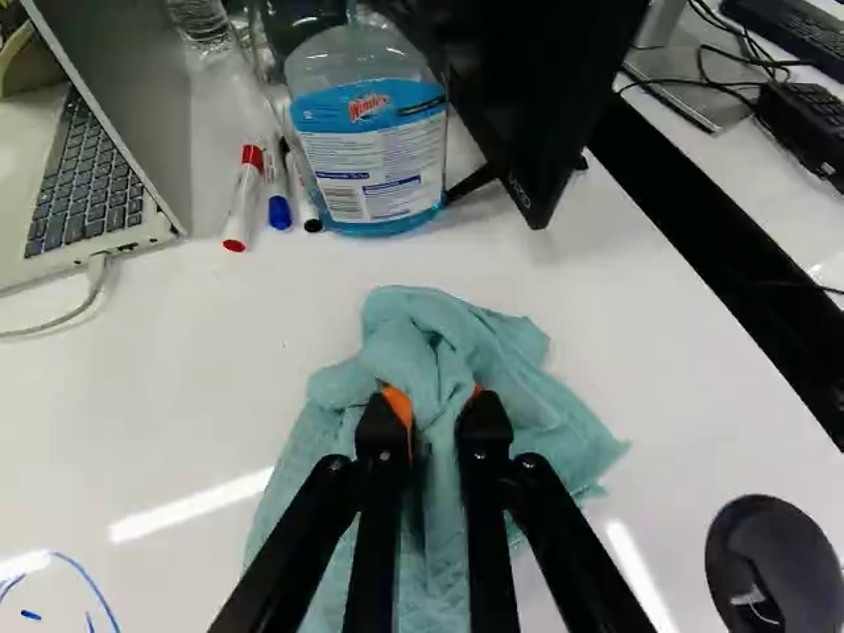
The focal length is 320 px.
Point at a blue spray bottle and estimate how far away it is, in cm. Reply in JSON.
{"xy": [369, 145], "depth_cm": 19.8}
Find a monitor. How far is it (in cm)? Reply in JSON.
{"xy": [529, 94], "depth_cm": 18.3}
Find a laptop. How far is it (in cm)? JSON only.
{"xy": [92, 170], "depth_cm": 29.5}
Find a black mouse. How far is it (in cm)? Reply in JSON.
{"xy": [773, 566], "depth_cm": 17.7}
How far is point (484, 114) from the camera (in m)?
0.235
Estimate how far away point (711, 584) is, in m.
0.175
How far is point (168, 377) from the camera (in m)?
0.224
